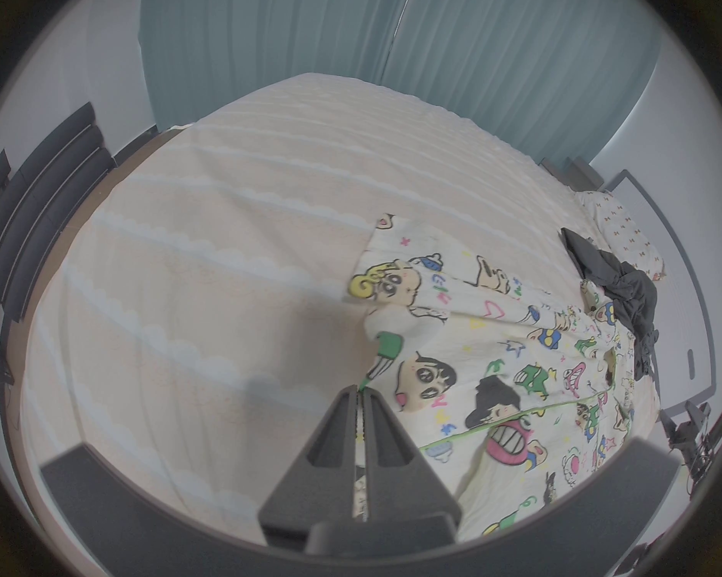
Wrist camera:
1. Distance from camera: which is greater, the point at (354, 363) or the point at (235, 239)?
The point at (235, 239)
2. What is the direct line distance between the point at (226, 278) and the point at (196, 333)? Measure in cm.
4.5 cm
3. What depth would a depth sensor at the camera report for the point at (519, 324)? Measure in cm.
14.2 cm
